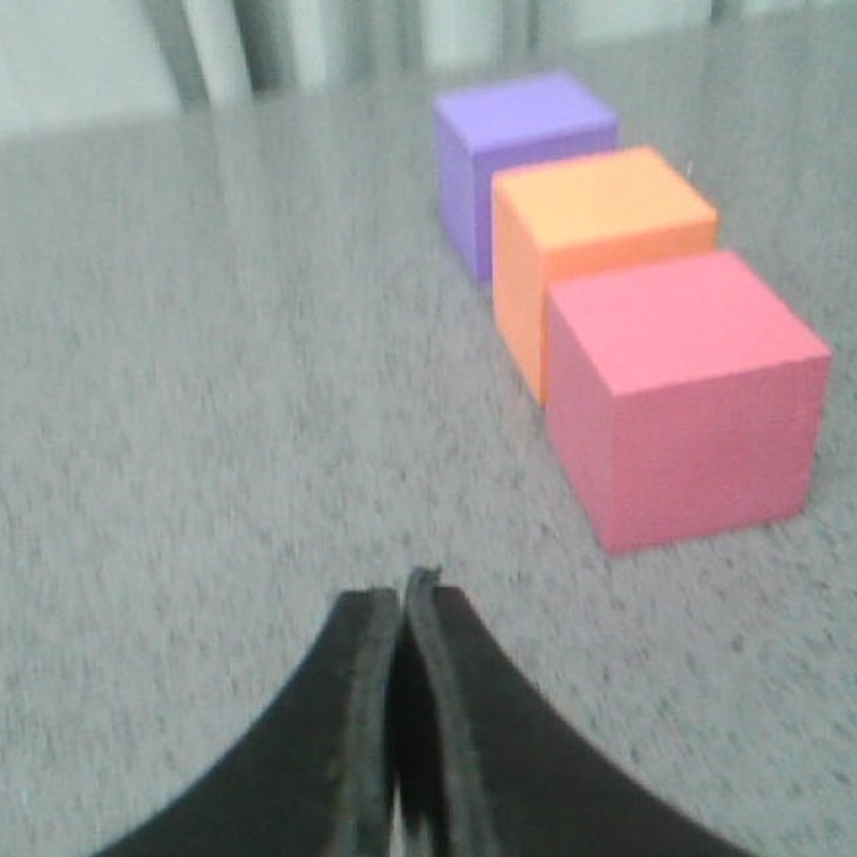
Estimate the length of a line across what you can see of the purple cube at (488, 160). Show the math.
Actual span ≈ 7.8 cm
Edges: (441, 210), (568, 78)
Apparent span = √((568 - 441)² + (210 - 78)²) = 183 px
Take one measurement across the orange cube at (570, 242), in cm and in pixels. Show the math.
Actual span ≈ 8.1 cm
Edges: (495, 312), (663, 158)
Apparent span = √((663 - 495)² + (312 - 158)²) = 228 px
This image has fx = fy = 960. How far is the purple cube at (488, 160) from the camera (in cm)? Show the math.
Depth = focal length · actual span / apparent span = 960 · 7.8 / 183 = 40.9 cm
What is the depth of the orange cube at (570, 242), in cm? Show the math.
Depth = focal length · actual span / apparent span = 960 · 8.1 / 228 = 34.1 cm
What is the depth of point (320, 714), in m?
0.09
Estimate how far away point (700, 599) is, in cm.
26.5
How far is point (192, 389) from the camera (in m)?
0.37
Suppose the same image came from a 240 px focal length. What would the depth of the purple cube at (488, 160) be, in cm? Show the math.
Depth = focal length · actual span / apparent span = 240 · 7.8 / 183 = 10.2 cm
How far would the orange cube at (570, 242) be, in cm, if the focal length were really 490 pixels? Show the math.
Depth = focal length · actual span / apparent span = 490 · 8.1 / 228 = 17.4 cm
